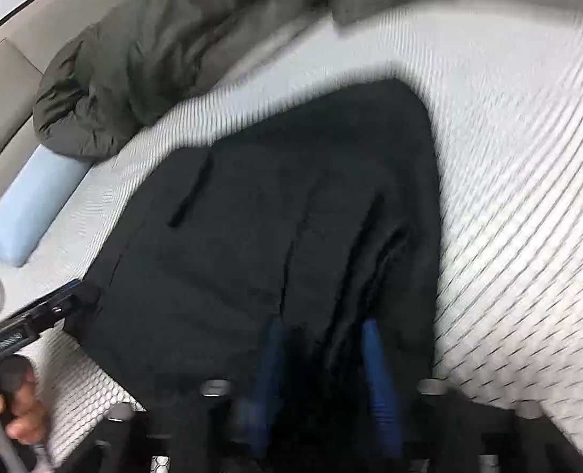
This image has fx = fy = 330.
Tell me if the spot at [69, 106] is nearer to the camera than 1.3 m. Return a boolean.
True

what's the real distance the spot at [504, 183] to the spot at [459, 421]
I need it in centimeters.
17.4 cm

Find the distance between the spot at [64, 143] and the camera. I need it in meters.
0.665 m

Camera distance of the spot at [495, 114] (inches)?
8.4 in

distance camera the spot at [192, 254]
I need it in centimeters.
21.5 cm

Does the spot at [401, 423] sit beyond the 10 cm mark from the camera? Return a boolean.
False

